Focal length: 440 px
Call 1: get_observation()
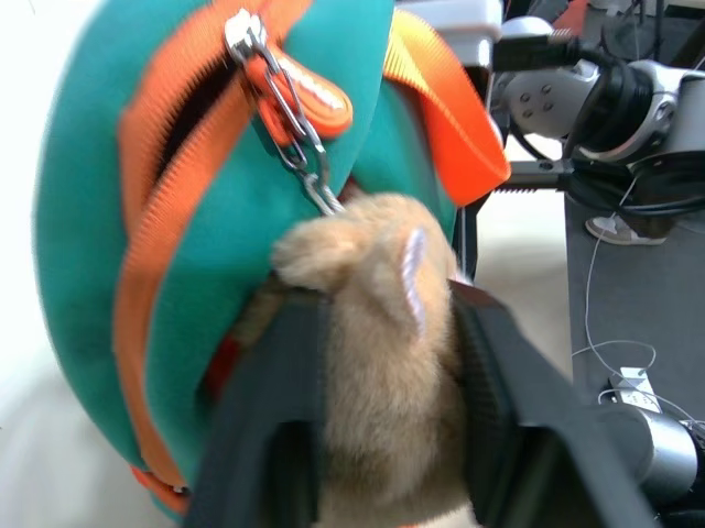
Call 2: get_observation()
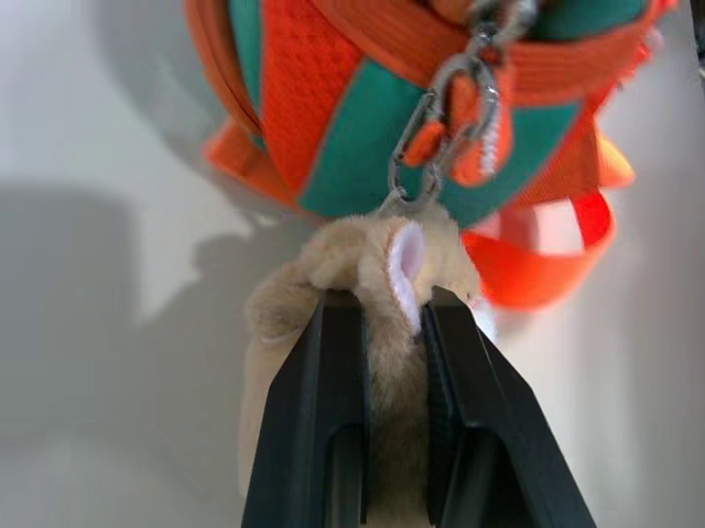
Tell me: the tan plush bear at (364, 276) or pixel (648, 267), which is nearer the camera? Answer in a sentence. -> Of the tan plush bear at (364, 276) and pixel (648, 267), the one in front from the camera's view is the tan plush bear at (364, 276).
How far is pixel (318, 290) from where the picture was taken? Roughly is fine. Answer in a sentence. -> From the viewpoint of this photo, pixel (318, 290) is 86 millimetres away.
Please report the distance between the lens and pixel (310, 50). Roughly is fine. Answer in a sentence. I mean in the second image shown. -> From where the picture was taken, pixel (310, 50) is about 92 millimetres away.
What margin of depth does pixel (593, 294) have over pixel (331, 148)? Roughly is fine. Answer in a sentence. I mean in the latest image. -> The distance from the camera to pixel (593, 294) exceeds that to pixel (331, 148) by 87 millimetres.
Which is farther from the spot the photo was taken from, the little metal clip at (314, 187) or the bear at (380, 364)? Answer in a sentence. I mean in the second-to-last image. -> Looking at the little metal clip at (314, 187) and the bear at (380, 364), the one further back is the little metal clip.
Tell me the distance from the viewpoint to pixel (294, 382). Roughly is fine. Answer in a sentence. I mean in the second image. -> From the lens, pixel (294, 382) is about 63 millimetres away.
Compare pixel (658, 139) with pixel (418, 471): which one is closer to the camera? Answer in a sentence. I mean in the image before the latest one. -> Comparing pixel (658, 139) and pixel (418, 471), the smaller distance from the camera belongs to pixel (418, 471).
